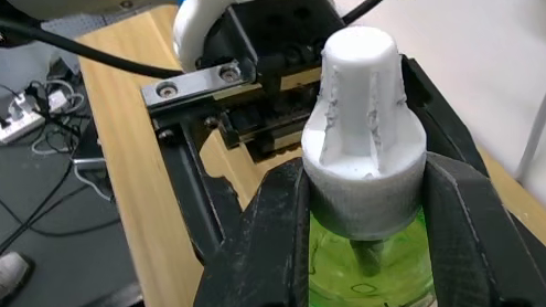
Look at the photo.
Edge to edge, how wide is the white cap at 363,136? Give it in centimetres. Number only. 2.5
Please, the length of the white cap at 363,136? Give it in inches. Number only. 1.8
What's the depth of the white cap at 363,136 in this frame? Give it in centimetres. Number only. 8.4
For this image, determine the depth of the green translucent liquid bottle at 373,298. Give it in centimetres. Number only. 10.4
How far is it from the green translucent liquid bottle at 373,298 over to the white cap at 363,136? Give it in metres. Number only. 0.045
